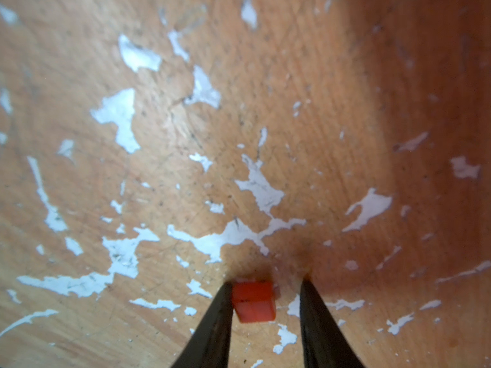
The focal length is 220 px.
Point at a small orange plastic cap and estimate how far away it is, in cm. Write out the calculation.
Location: (253, 301)
Opposite edges: (252, 281), (255, 322)
Span in the image = sqrt((255 - 252)^2 + (322 - 281)^2) = 41 px
Actual span ≈ 1.7 cm
Depth = focal length * actual span / span in the image = 220 * 1.7 / 41 = 9.1 cm
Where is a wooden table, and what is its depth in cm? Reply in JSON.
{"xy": [399, 117], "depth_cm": 5.8}
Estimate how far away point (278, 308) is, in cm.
10.4
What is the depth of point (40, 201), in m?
0.072
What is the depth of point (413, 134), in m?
0.060
